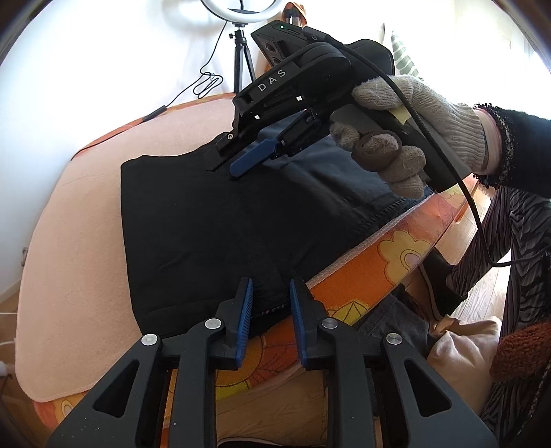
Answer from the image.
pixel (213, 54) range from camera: 44.6 cm
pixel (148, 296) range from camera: 13.2 cm
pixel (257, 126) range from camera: 14.8 cm
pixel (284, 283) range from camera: 14.5 cm
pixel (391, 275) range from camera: 15.1 cm
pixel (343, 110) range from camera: 13.4 cm
